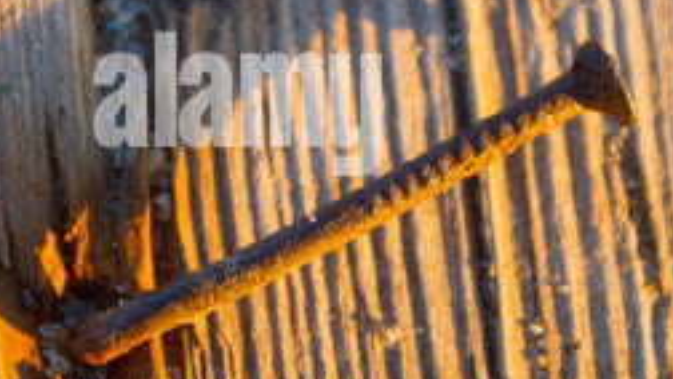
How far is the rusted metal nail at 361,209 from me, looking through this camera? Approx. 13.4 centimeters
